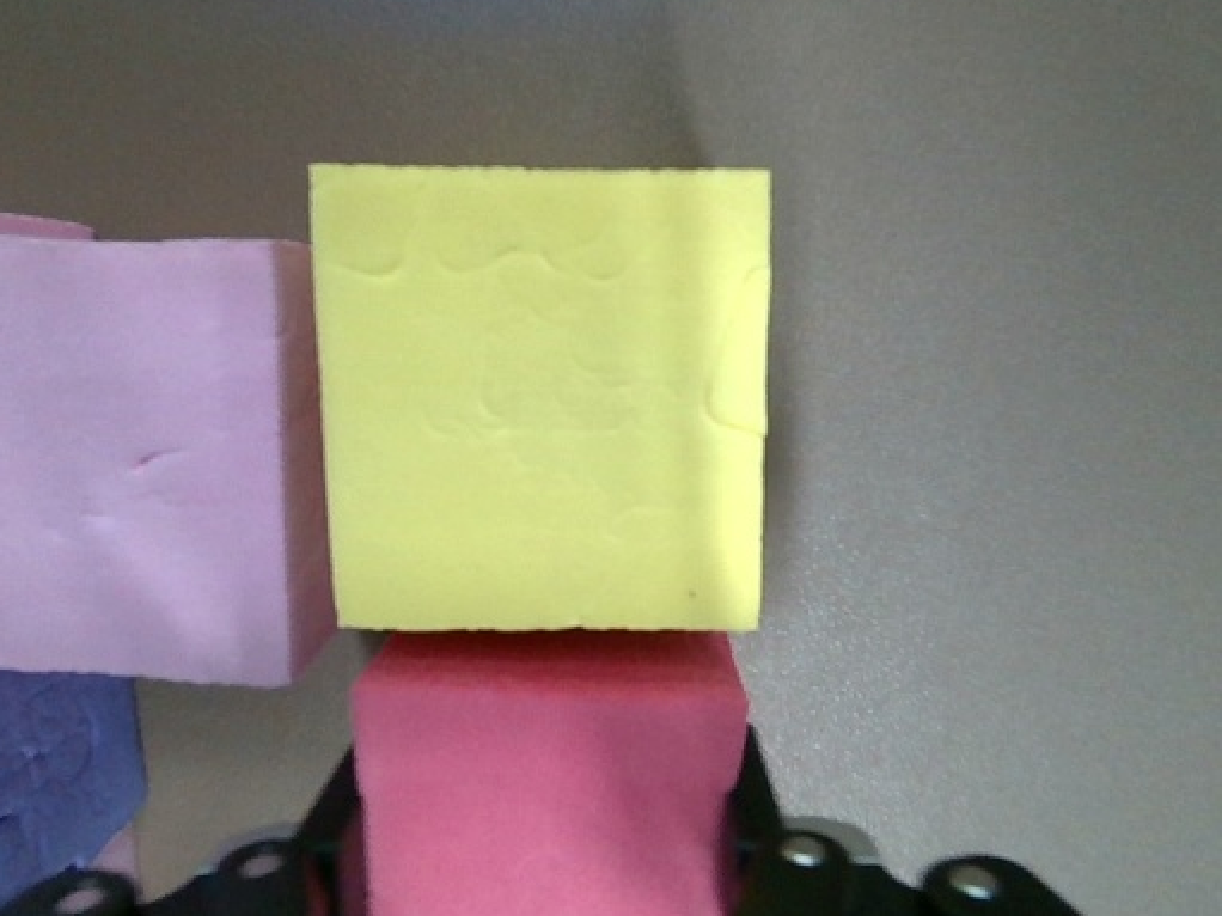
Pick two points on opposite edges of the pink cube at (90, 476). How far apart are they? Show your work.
True span ≈ 6.1 cm
Endpoints: (90, 237), (90, 673)
Span in the image = 673 − 237 = 436 px
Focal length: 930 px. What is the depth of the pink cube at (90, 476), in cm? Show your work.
Depth = focal length × true span ÷ span in the image = 930 × 6.1 ÷ 436 = 13.0 cm
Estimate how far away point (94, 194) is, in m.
0.180
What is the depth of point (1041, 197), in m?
0.175
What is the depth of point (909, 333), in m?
0.180
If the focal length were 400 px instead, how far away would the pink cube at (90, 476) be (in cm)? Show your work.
Depth = focal length × true span ÷ span in the image = 400 × 6.1 ÷ 436 = 5.6 cm
